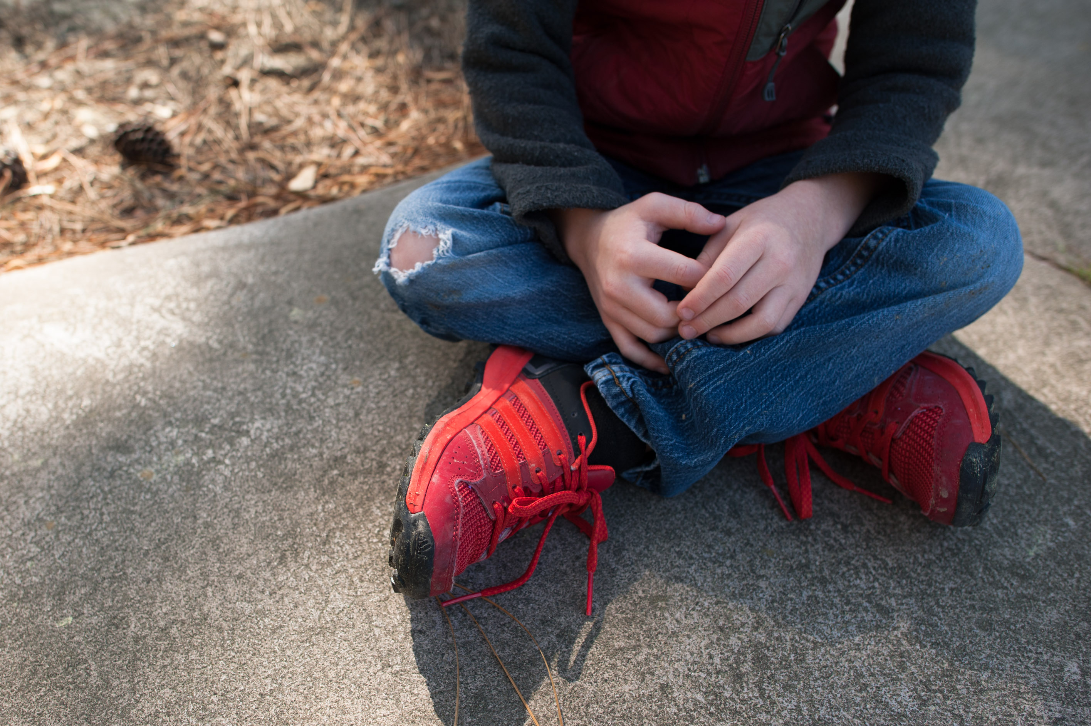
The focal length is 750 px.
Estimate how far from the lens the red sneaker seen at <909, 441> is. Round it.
That's 46cm.
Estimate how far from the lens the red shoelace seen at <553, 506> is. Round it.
That's 44cm.
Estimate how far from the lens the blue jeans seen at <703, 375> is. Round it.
That's 43cm.
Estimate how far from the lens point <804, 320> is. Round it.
That's 45cm.
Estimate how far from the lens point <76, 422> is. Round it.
That's 52cm.
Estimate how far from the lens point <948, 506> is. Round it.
That's 44cm.
